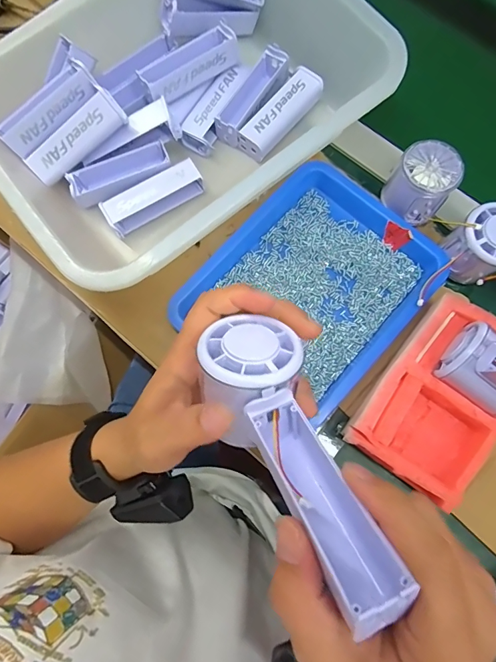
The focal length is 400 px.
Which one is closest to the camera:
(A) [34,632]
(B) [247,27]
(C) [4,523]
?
(A) [34,632]

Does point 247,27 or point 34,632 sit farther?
point 247,27

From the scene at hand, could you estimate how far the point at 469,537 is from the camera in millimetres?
335

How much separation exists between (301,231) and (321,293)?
0.068 metres

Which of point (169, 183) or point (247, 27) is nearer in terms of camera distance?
point (169, 183)

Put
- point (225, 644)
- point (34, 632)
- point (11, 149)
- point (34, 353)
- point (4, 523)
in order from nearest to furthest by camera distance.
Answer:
1. point (34, 632)
2. point (225, 644)
3. point (4, 523)
4. point (11, 149)
5. point (34, 353)

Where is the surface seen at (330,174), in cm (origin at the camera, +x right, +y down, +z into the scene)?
(8.2, -15.6, 39.7)

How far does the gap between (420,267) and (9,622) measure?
400mm

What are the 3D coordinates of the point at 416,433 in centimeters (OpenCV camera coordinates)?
(14.4, 8.8, 34.1)

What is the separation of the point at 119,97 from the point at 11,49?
0.097 metres

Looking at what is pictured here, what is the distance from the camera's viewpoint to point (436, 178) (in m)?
0.354

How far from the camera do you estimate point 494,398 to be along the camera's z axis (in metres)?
0.304

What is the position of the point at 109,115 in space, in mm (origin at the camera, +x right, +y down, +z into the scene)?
(-128, -199, 370)

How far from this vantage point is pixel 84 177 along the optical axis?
15.65 inches

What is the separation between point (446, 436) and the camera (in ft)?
1.108

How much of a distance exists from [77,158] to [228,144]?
0.497ft

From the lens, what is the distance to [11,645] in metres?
0.202

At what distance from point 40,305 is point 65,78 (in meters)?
0.410

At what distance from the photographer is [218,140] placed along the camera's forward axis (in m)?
0.425

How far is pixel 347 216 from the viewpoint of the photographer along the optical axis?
40.3 centimetres

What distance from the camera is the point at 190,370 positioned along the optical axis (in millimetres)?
237

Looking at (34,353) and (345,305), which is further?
(34,353)

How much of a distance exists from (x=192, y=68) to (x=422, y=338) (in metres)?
0.333
